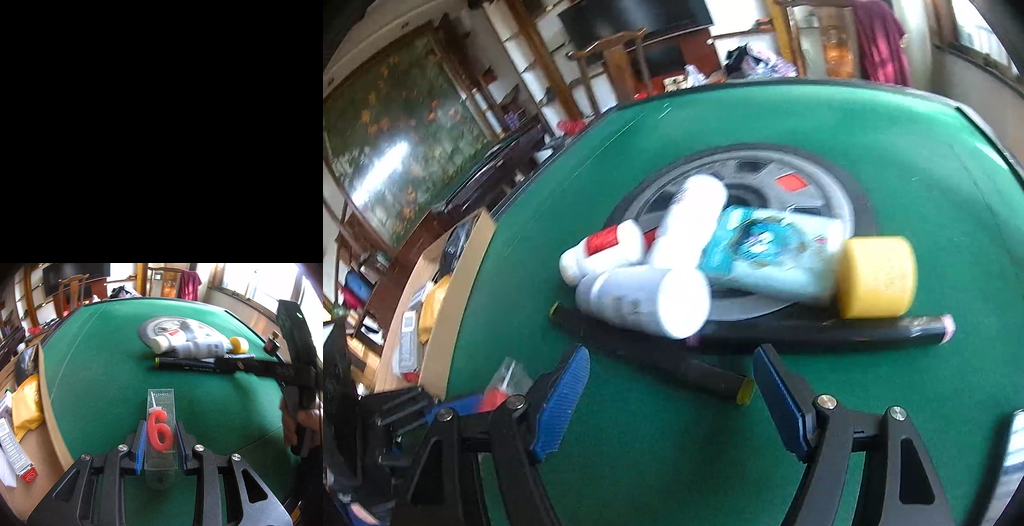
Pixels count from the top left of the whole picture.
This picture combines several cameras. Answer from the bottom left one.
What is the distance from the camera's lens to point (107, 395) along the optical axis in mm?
153

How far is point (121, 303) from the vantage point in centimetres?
43.2

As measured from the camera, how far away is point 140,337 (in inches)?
9.42

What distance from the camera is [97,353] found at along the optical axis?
0.202 metres

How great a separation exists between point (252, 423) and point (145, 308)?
47.2cm

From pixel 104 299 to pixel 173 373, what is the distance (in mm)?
2168

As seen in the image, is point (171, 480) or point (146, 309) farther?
point (146, 309)

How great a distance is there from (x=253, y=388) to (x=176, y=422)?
0.592ft

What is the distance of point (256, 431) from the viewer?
0.137 metres

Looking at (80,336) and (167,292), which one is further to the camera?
(167,292)

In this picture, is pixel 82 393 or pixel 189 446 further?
pixel 82 393

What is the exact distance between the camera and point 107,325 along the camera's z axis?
10.83 inches

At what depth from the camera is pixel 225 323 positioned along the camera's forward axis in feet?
1.256

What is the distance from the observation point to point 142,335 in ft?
0.807

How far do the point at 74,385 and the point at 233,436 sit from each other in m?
0.236

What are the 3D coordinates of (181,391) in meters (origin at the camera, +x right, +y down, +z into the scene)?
(0.029, -0.005, 0.167)

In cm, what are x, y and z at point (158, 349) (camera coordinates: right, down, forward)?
(-0.2, -7.3, 19.0)
